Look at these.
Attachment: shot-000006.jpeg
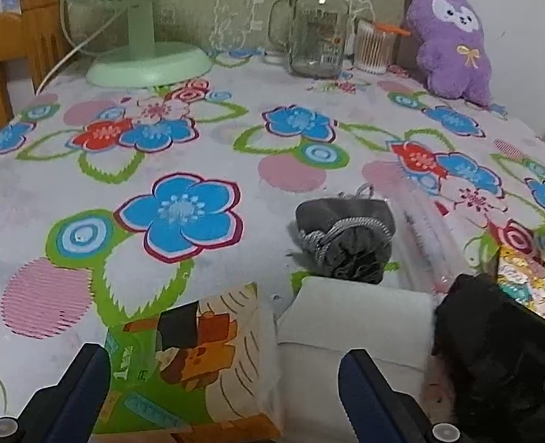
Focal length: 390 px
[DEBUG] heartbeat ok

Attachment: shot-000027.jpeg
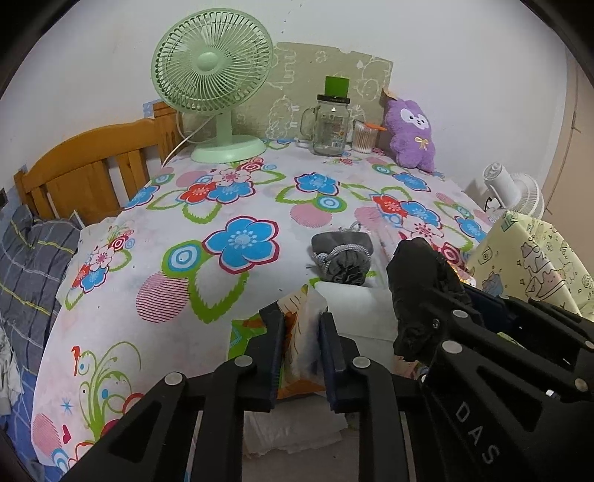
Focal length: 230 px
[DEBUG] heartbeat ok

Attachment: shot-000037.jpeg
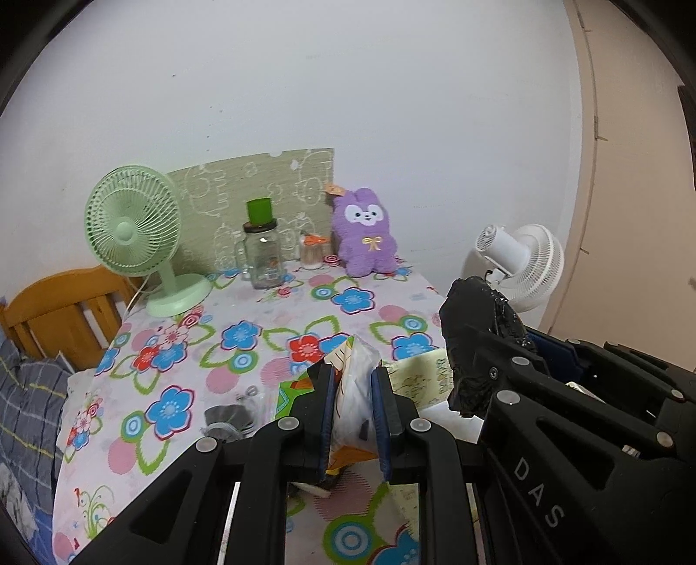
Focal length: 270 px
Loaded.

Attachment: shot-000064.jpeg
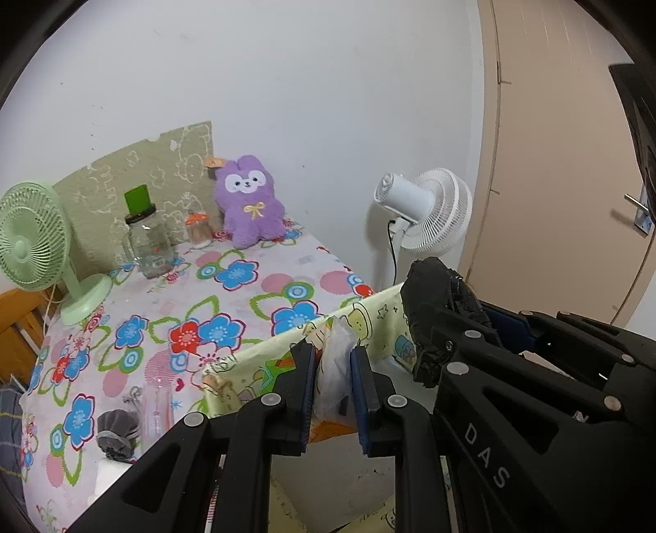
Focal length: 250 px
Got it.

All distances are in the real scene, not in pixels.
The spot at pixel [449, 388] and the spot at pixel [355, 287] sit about 33 centimetres from each other.
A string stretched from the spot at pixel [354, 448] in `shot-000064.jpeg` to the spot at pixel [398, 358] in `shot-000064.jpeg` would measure 11 centimetres.
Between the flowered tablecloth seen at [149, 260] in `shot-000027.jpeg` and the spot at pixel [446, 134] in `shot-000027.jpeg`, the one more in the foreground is the flowered tablecloth seen at [149, 260] in `shot-000027.jpeg`.
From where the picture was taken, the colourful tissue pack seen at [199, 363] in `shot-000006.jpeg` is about 12 centimetres away.
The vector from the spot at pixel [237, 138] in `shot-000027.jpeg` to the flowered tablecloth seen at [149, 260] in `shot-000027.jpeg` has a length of 39 centimetres.
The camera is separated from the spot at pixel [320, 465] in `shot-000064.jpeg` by 18 centimetres.
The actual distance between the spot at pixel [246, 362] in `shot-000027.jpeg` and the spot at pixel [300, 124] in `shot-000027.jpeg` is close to 61 centimetres.
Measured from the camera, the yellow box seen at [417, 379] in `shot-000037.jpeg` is 26 centimetres away.
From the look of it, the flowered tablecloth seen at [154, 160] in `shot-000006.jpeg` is 30 centimetres from the camera.
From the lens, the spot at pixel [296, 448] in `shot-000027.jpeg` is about 11 centimetres away.
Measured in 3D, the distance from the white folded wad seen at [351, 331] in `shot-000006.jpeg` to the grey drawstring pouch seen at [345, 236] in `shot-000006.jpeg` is 5 centimetres.
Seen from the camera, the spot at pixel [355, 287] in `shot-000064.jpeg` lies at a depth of 39 centimetres.
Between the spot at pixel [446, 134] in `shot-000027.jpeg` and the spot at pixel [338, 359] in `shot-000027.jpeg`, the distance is 81 centimetres.
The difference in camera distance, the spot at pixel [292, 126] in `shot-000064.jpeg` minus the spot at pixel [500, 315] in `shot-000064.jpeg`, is 44 centimetres.
